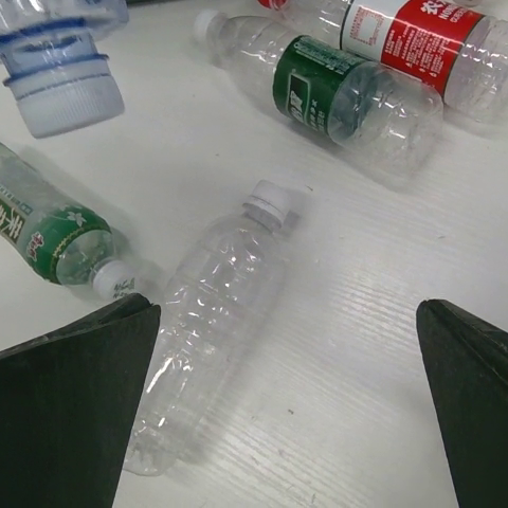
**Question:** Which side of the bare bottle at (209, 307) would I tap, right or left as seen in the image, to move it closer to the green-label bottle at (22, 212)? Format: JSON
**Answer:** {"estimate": "right"}

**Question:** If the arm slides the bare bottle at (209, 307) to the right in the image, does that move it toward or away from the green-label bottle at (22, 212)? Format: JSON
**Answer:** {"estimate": "away from"}

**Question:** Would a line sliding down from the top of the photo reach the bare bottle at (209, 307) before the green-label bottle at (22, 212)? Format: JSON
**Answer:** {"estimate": "no"}

